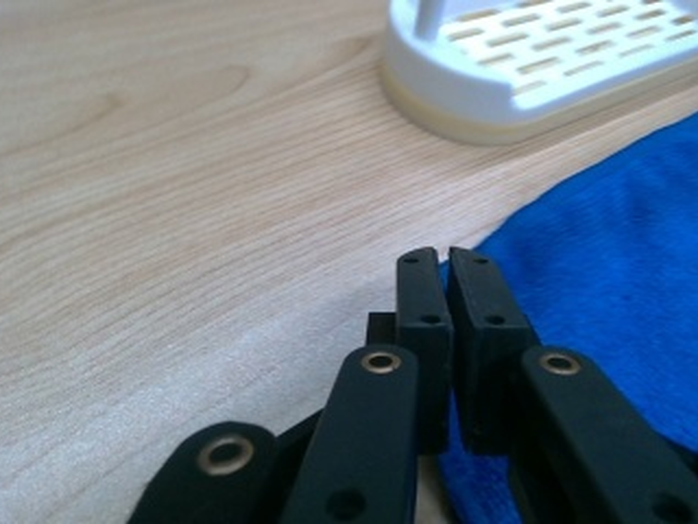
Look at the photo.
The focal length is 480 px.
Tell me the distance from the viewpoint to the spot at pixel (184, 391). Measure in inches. 4.2
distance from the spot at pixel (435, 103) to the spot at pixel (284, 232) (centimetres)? 6.4
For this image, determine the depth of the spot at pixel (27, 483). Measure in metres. 0.095
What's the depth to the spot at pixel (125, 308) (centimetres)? 11.6
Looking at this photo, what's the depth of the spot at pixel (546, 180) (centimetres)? 15.1
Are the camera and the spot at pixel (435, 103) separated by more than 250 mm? Nope.
